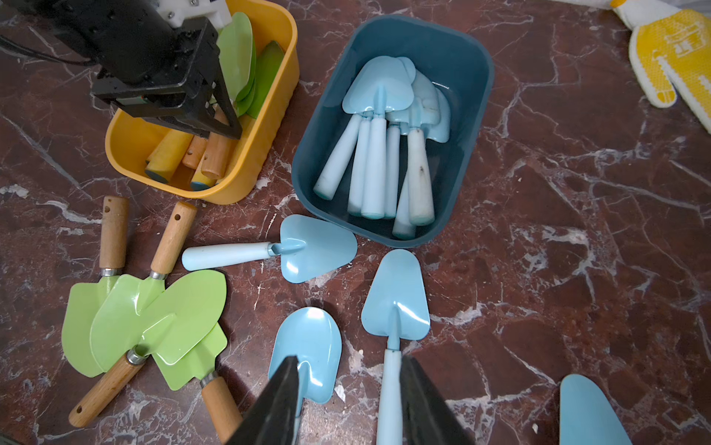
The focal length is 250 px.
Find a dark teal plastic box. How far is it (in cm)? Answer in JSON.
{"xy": [450, 58], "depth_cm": 30.7}
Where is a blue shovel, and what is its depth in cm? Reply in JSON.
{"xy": [396, 312], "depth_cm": 28.1}
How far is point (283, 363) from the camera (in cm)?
8.7
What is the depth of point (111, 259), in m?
0.30
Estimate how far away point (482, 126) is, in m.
0.33
